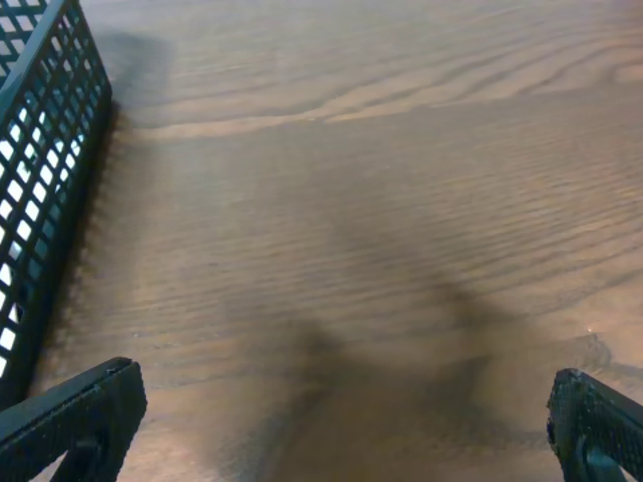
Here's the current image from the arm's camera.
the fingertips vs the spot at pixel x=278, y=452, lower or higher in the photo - Higher.
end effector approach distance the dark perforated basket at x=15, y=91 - 14.2 cm.
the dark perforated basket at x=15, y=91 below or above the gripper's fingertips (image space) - Above.
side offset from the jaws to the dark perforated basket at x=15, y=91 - Left: 15.6 cm.
